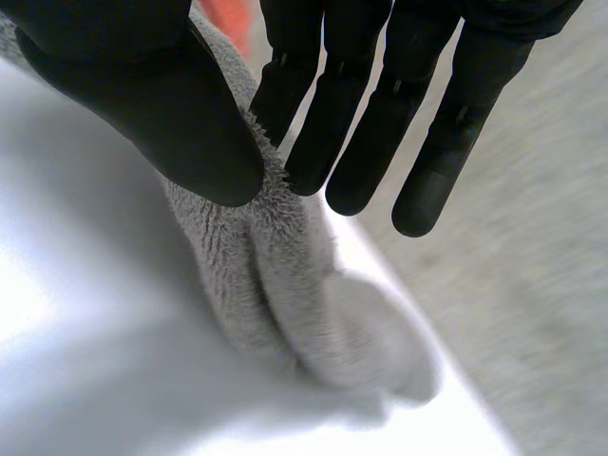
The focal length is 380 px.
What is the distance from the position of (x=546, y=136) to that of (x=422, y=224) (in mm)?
561

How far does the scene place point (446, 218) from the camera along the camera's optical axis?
62.9 centimetres

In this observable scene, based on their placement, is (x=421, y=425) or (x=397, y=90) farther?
(x=421, y=425)

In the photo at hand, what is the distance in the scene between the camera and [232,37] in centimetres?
56.6

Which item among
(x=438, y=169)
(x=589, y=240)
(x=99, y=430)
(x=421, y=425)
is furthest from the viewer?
(x=589, y=240)

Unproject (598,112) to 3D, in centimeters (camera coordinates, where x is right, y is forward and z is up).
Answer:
(42.3, 52.6, 16.0)

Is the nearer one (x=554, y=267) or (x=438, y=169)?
(x=438, y=169)

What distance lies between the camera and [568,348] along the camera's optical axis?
1.774ft

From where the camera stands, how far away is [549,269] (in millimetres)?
554

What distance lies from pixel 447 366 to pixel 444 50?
0.527 m

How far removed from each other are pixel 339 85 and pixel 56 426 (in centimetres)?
19.9

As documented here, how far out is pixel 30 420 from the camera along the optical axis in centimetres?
17.0

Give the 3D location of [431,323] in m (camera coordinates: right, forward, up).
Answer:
(0.224, 0.639, -0.169)

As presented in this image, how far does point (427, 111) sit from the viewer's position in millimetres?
646

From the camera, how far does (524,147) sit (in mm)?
571

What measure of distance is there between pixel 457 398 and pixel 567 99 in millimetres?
468

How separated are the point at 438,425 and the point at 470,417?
0.125 m

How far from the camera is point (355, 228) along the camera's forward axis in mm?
706

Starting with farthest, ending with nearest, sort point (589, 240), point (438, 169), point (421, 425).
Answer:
point (589, 240), point (421, 425), point (438, 169)

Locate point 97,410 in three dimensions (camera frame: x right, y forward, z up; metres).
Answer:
(-0.104, 0.190, -0.096)

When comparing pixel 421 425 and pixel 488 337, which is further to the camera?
pixel 488 337

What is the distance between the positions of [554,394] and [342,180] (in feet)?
2.005

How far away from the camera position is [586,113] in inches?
21.00
